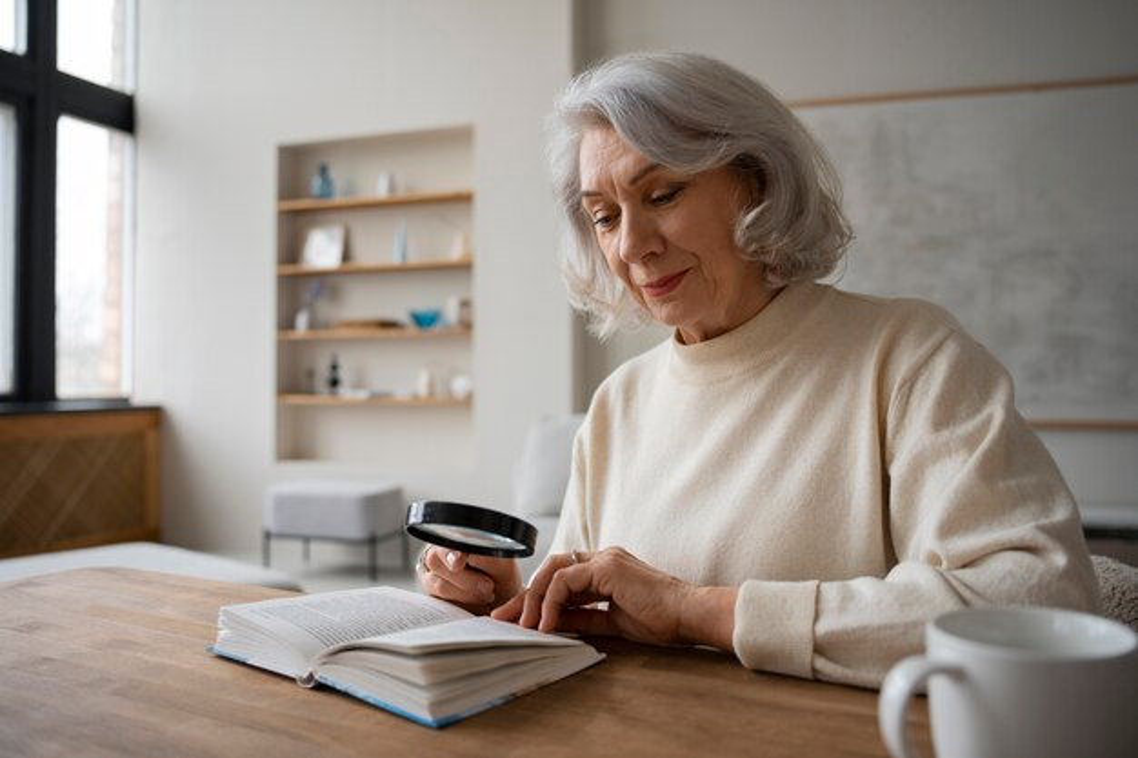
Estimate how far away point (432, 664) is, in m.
0.90
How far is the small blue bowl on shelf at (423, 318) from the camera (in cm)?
537.1
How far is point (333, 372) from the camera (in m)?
5.69
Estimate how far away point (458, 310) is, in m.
5.35
